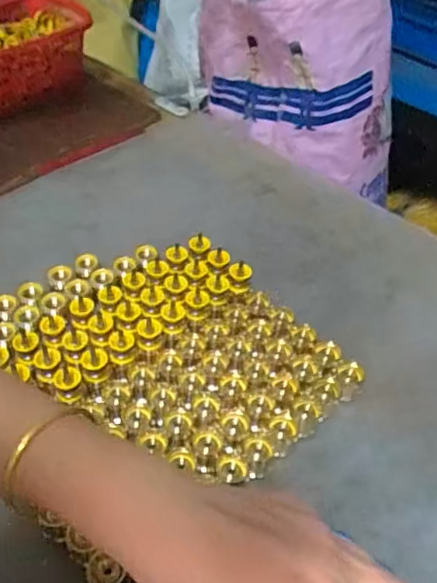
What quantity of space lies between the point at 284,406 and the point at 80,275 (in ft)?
0.90

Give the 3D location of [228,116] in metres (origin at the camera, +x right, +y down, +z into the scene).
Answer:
(0.015, -0.295, 0.929)

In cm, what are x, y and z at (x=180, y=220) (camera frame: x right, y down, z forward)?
(-5.3, -9.6, 72.8)

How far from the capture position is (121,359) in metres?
0.51

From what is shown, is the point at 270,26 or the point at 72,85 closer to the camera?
the point at 270,26

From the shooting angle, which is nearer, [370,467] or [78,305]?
[370,467]

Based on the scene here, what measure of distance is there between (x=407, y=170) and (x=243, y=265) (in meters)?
1.18

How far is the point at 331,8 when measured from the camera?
734 millimetres

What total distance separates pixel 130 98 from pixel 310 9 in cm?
33.5

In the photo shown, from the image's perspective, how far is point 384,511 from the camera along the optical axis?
44.9cm

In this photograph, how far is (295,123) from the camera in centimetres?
84.0

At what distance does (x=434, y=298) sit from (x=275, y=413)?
0.889 feet

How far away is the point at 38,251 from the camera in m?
0.69

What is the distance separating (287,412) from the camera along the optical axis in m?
0.48

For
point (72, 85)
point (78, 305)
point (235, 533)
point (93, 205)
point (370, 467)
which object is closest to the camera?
point (235, 533)

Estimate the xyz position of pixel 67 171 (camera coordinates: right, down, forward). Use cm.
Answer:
(-22.4, -17.6, 78.3)

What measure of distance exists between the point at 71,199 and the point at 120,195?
0.07 metres

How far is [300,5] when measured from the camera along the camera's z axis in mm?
723

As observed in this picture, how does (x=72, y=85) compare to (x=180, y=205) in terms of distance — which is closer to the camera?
(x=180, y=205)

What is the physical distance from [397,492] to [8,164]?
0.68 meters

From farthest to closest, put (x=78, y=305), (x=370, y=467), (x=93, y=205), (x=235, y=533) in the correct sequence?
(x=93, y=205) > (x=78, y=305) > (x=370, y=467) > (x=235, y=533)

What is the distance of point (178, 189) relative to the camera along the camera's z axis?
0.77 meters

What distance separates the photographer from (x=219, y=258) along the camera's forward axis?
590 mm
